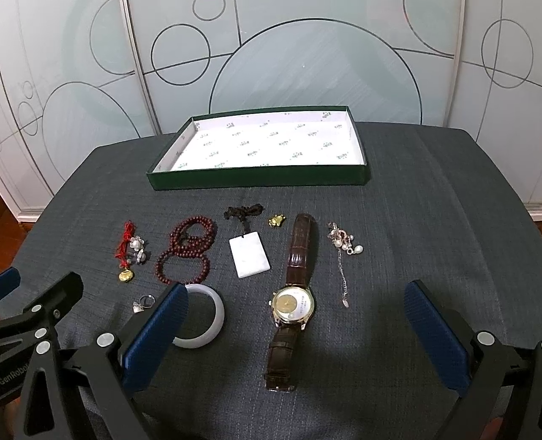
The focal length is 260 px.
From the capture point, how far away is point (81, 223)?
0.374 m

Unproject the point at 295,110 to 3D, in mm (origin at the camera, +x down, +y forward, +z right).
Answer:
(-216, 483, 45)

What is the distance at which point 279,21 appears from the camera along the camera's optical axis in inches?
15.80

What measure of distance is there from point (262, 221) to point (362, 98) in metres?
0.376

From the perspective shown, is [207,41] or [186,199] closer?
[186,199]

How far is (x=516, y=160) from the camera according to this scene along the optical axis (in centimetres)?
52.1

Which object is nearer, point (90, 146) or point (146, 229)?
point (146, 229)

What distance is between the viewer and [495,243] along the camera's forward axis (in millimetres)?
241

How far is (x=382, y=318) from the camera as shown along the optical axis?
0.215 m

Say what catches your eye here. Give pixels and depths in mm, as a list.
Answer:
- small gold charm (276, 220): 314 mm
- brown-strap watch (292, 305): 231 mm
- cloth-covered table (445, 234): 267 mm

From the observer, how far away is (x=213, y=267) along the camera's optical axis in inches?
11.09

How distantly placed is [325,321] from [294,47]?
49.0 cm

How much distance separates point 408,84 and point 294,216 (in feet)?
1.345

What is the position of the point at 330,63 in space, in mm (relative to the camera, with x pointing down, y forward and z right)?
(-320, 452, 114)

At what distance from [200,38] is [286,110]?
9.93 inches

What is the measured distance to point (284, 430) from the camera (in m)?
0.158

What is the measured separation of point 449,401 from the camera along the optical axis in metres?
0.142
